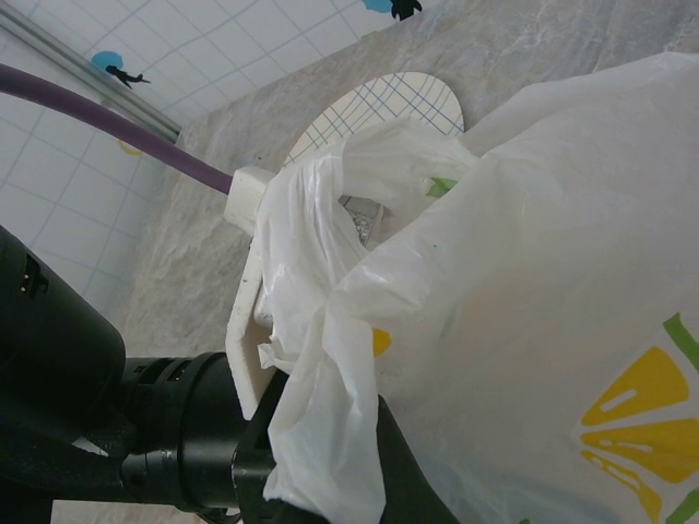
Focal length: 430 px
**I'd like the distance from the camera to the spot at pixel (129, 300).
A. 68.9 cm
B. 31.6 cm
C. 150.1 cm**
A

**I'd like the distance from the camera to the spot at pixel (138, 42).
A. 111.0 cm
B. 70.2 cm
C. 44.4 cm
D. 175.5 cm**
B

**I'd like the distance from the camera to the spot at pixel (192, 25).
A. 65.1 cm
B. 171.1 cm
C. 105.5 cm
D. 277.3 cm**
A

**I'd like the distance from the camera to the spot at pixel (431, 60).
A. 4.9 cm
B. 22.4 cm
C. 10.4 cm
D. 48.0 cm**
D

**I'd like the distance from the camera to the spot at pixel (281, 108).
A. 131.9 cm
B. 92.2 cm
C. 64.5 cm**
C

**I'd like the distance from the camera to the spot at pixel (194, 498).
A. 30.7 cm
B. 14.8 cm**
B

